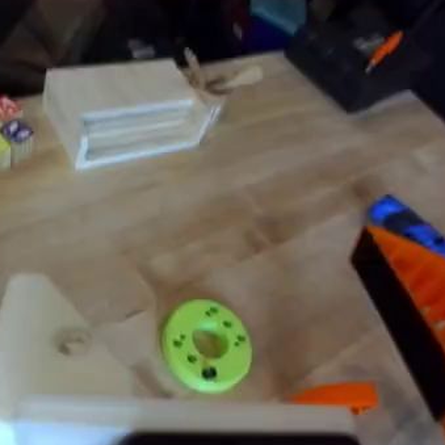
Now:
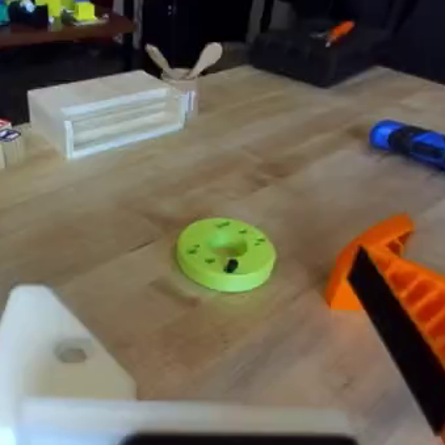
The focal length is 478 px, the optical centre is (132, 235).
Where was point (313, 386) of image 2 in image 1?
out of view
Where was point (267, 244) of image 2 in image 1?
[245, 345]
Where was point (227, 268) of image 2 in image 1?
[206, 373]
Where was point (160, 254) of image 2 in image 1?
[148, 326]
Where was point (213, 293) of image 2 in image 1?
[189, 389]
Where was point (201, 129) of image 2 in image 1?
[215, 149]
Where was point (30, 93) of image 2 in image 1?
[49, 75]
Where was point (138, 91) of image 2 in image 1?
[163, 98]
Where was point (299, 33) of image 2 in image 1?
[344, 34]
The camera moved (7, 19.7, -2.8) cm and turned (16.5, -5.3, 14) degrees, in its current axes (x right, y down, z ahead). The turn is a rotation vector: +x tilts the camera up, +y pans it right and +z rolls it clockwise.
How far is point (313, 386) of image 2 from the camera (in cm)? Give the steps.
In image 1: out of view, so can't triangulate
Depth by eye ≈ 35.0 cm
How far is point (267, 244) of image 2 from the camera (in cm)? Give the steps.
In image 1: (245, 345)
Lens distortion: small
With the camera's turn undone = (245, 345) rotated by (-16.5, 5.3, -14) degrees = (353, 467)
Disparity in y = 467 - 244 = 223 px
Pixels from centre = 467 - 235 = 232 px
Depth = (focal length · move down - pixels from centre · move ahead) / disparity = (478 · 19.7 - 232 · (-2.8)) / 223 = (9416.6 - (-649.6)) / 223 = 10066.2 / 223 = 45.1 cm
